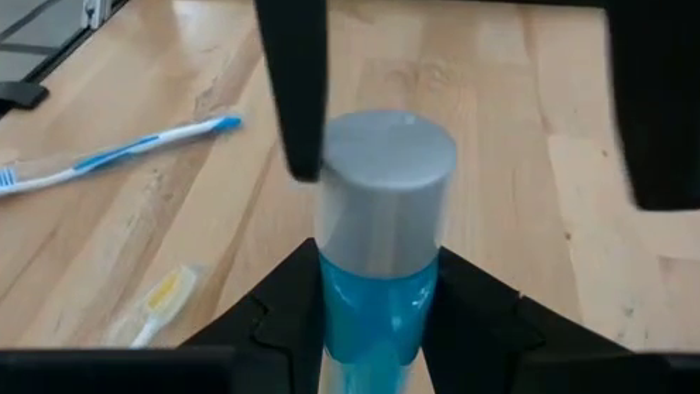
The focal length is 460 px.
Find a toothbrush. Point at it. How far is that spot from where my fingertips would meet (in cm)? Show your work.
Where the fingertips would meet: at (366, 254), depth: about 10.9 cm
Toothbrush: at (168, 295), depth: about 22.5 cm
Forward = object depth - fingertip depth = 22.5 - 10.9 = 11.6 cm
Right of the fingertips: about -8.7 cm
Down from the fingertips: about 4.0 cm
Straight-line distance = sqrt(forward^2 + right^2 + down^2) = sqrt(11.6^2 + (-8.7)^2 + 4.0^2) = 15.0 cm
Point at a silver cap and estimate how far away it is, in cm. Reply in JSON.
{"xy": [387, 170], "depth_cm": 7.0}
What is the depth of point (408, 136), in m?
0.077
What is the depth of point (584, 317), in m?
0.230
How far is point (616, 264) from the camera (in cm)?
25.0
